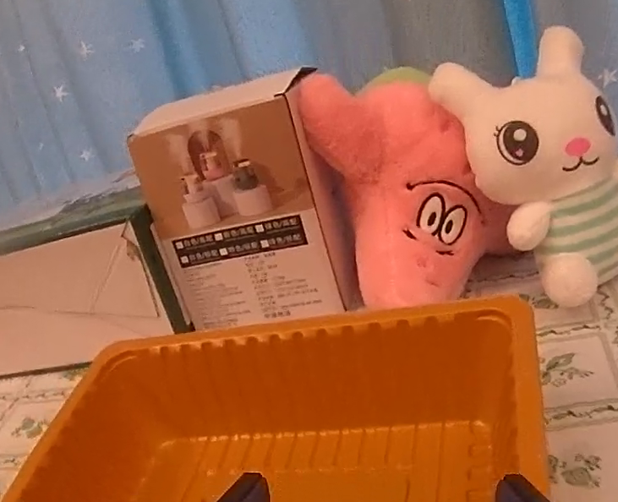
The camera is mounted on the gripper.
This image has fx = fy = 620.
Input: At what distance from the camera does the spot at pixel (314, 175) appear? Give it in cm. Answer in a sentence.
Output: The spot at pixel (314, 175) has a depth from the camera of 47.7 cm.
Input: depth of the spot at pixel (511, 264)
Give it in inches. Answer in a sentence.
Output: Along the camera's viewing axis, the spot at pixel (511, 264) is 19.5 in out.
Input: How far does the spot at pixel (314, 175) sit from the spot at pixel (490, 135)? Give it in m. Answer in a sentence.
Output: The vector from the spot at pixel (490, 135) to the spot at pixel (314, 175) has a length of 0.136 m.
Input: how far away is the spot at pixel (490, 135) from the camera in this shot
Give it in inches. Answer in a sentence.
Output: The distance between the lens and the spot at pixel (490, 135) is 16.2 in.
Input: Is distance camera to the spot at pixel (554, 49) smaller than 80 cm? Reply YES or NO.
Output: YES
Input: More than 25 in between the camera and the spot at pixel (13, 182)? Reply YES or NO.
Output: YES
